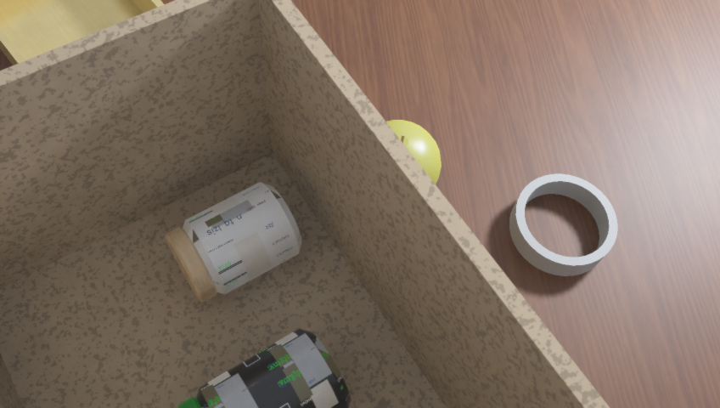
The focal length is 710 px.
### Q: distance between the jar at (235, 240) and the spot at (284, 165) in centimetres? No need to be exact. Tell me briefly.
12 cm

### Could you check if the spot at (486, 334) is closer to the camera than 17 cm?
No.

### how far away is the jar at (235, 240) from the camera in this shot
In centimetres, please. No need to be exact. Tell me briefly.
55 cm or so.

### Depth of the spot at (634, 116) from the viewer in centimetres? No need to be exact. Tell me briefly.
Somewhere near 72 cm.

### Can you tell how much farther the camera is from the spot at (284, 165) than from the spot at (109, 386) in centimetres? No need to be exact. Tell me briefly.
Around 9 cm, I think.

### Along the viewing direction, how far away is the spot at (652, 280) in centimetres? No need to be exact. Tell me briefly.
Its depth is about 63 cm.

### Is the spot at (384, 190) less than 110 cm from the camera?
Yes.

